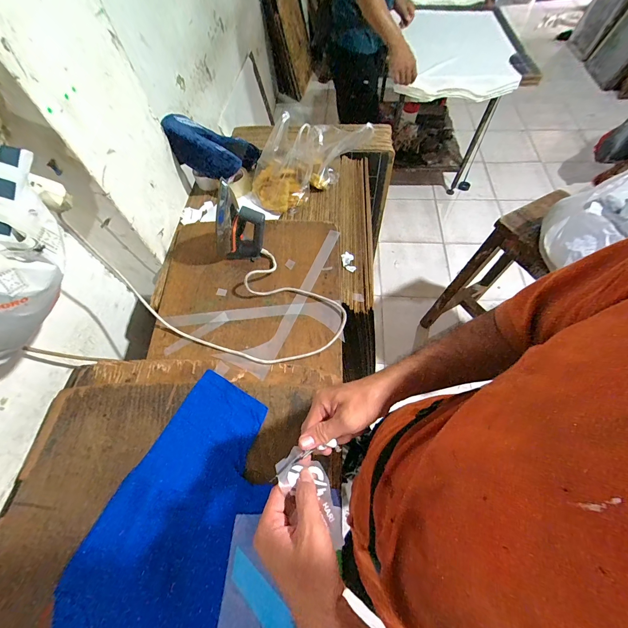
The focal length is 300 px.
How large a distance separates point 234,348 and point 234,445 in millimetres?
208

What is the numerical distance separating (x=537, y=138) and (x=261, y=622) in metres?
2.947

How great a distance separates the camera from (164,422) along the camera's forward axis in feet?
2.001

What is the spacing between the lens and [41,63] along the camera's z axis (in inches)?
18.51

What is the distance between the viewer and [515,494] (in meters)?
0.215

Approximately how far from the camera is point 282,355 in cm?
66.5

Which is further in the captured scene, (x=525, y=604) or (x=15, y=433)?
(x=15, y=433)

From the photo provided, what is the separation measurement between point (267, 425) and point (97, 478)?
338 mm

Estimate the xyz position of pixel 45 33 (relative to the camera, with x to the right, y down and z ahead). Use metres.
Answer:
(-0.428, -0.447, 0.471)

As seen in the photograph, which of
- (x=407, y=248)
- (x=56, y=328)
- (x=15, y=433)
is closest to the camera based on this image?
(x=15, y=433)

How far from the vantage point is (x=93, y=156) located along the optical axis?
22.62 inches

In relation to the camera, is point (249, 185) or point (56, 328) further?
point (249, 185)

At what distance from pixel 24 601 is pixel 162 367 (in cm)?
41.4

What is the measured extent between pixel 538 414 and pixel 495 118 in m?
2.639

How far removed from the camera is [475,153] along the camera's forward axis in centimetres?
200.2

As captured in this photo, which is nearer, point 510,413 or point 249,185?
point 510,413

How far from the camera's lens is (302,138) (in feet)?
2.596

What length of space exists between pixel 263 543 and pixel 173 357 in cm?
49.6

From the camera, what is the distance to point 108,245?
759 mm

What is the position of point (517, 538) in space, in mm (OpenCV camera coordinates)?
(142, 156, 206)

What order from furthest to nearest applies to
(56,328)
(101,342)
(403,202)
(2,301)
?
(403,202)
(101,342)
(56,328)
(2,301)

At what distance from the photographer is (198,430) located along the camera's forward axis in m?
0.592

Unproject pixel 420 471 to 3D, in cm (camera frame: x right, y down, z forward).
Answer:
(11.3, 16.6, 31.2)
